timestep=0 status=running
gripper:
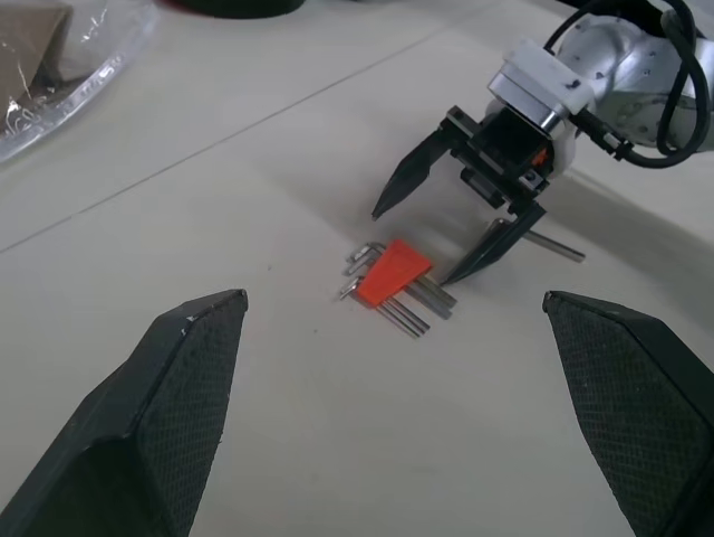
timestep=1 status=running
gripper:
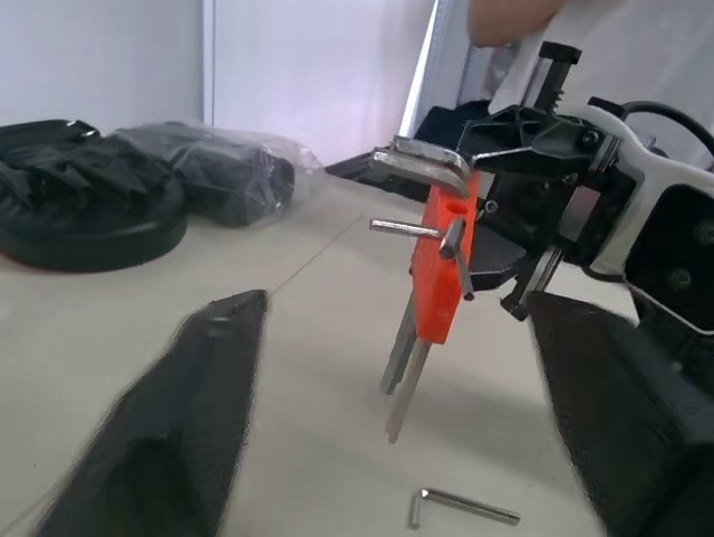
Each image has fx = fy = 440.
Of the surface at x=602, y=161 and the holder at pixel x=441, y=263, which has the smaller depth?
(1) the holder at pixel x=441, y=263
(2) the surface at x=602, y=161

1

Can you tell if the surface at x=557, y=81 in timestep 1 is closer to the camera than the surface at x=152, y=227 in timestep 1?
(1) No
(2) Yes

2

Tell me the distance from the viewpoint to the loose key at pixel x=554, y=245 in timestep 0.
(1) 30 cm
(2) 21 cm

1

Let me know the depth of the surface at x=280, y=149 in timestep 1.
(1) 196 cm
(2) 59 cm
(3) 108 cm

2

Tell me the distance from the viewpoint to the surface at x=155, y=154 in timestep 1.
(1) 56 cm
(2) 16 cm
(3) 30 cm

1

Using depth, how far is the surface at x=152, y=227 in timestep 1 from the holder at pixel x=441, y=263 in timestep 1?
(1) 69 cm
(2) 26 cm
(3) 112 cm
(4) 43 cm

4

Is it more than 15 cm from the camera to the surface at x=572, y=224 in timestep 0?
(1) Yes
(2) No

1

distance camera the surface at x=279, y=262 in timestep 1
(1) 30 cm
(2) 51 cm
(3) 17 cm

2

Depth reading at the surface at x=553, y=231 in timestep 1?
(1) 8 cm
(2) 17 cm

2

